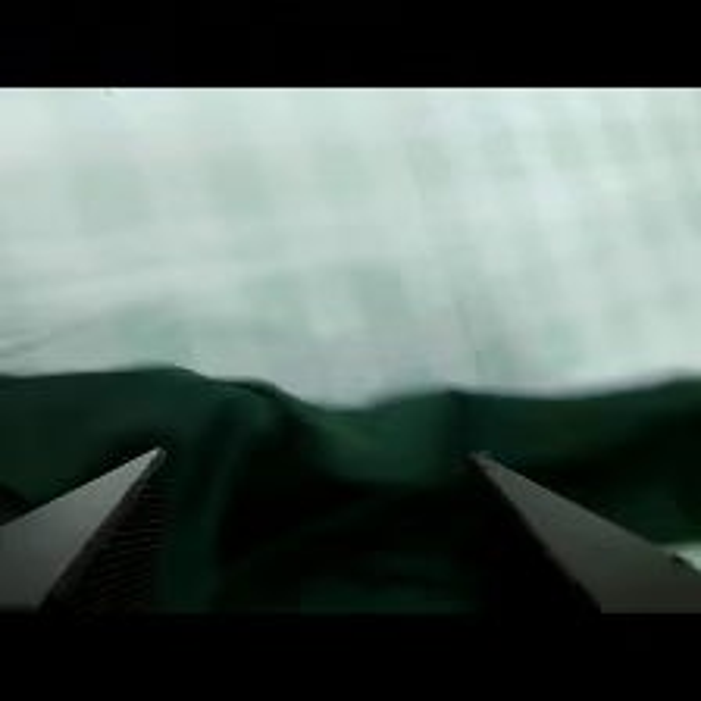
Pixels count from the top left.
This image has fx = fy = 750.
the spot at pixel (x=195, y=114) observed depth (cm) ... 43
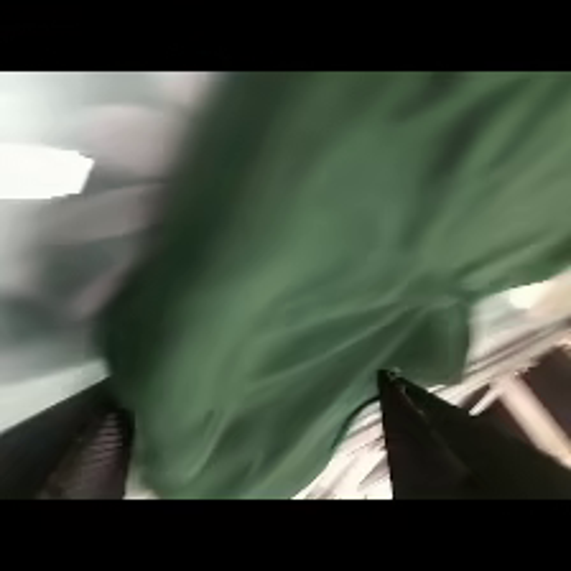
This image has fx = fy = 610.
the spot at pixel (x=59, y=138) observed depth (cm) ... 11
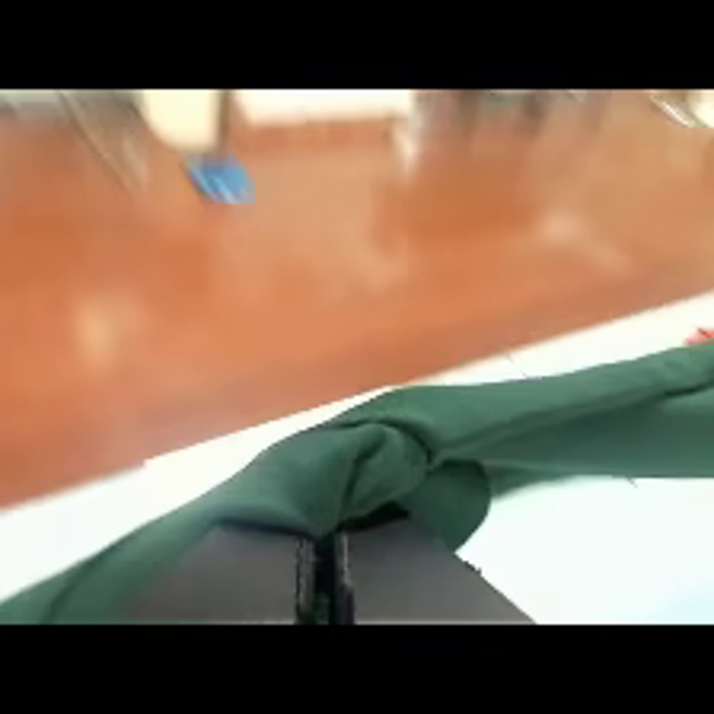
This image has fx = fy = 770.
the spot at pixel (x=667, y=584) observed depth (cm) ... 93
